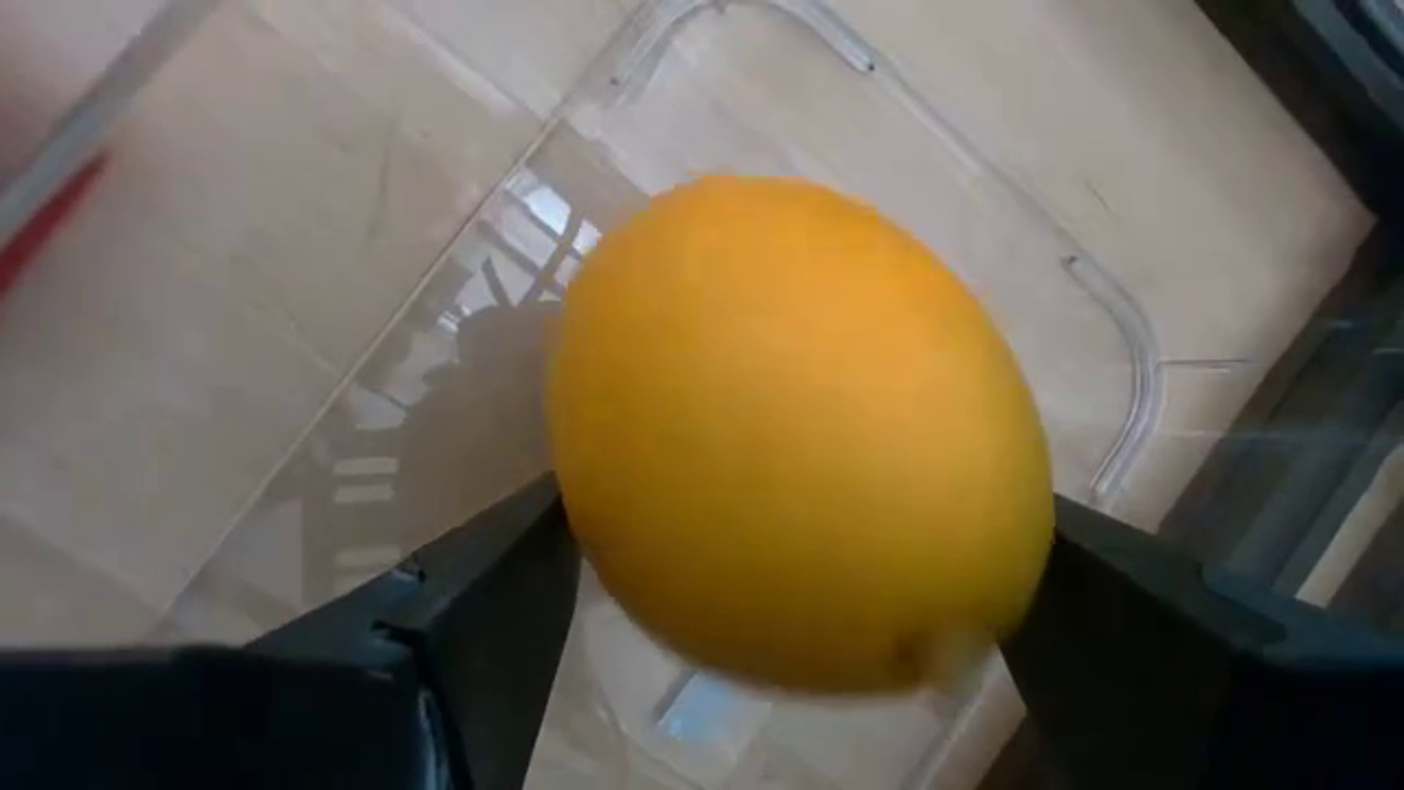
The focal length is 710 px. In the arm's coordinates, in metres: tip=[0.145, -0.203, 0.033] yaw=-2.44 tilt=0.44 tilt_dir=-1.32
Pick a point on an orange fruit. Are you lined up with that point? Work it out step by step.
Orange fruit: pixel (801, 418)
Where the gripper would land: (769, 516)
Offset right in the image ≈ -0.008 m (as if seen from straight overhead; perspective puts the point's pixel right of the landing spot)
Offset up in the image ≈ 0.015 m
Image right, in the arm's axes = (cos(yaw), sin(yaw)) = (cos(-2.44), sin(-2.44)) = (-0.764, -0.645)
Image up, in the arm's axes = (-sin(yaw), cos(yaw)) = (0.645, -0.764)
Move = offset right × image right + offset up × image up = -0.008 × (-0.764, -0.645) + 0.015 × (0.645, -0.764) = (0.016, -0.006) m
Goal = tip + move = (0.145, -0.203) + (0.016, -0.006) = (0.161, -0.209) m
Length of the move = √(0.016² + (-0.006)²) = 0.017 m
Lined up (within 0.02 m)? 0.017 < 0.02, so yes
